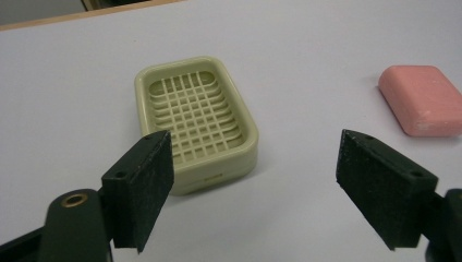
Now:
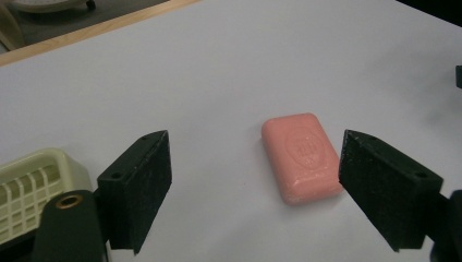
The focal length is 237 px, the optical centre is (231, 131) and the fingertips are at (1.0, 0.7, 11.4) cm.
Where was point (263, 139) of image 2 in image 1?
[380, 85]
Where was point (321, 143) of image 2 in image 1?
[448, 87]
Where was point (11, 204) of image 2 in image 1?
[168, 95]
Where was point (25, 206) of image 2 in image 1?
[179, 98]
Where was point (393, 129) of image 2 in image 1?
out of view
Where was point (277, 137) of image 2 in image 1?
[402, 78]
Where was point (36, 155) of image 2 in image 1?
[201, 59]
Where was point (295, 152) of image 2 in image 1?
[422, 90]
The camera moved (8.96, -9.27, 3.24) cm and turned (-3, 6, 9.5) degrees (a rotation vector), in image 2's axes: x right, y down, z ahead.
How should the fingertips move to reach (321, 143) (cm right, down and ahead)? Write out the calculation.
In image 1: (448, 87)
Lens distortion: small
With the camera's turn undone = (448, 87) rotated by (3, -6, -9.5) degrees = (399, 47)
Shift in y = 47 − 143 = -96 px
Pixels from centre = 47 − 131 = -84 px
Depth = (focal length × move down − pixels from centre × move ahead) / shift = (237 × (-9.27) − (-84) × 3.24) / (-96) = (-2196.99 − (-272.16)) / (-96) = -1924.83 / (-96) = 20.1 cm
Right of the camera = (x − centre x) × depth / focal length = (321 − 231) × 20.1 / 237 = 7.6 cm
Down from the camera = (y − centre y) × depth / focal length = (143 − 131) × 20.1 / 237 = 1.0 cm
From the fingertips = (right, down, depth) − fingertips = (7.6, 1.0, 20.1) − (1.0, 0.7, 11.4) = (6.6, 0.3, 8.7) cm
Between the fingers? no
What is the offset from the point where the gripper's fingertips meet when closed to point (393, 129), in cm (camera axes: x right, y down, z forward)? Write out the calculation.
In image 1: out of view, so can't triangulate
Depth by eye ≈ 24.2 cm
Right of the camera ≈ 16.8 cm
Down from the camera ≈ -0.2 cm
From the fingertips = (right, down, depth) − fingertips = (16.8, -0.2, 24.2) − (1.0, 0.7, 11.4) = (15.8, -0.9, 12.8) cm
Between the fingers? no
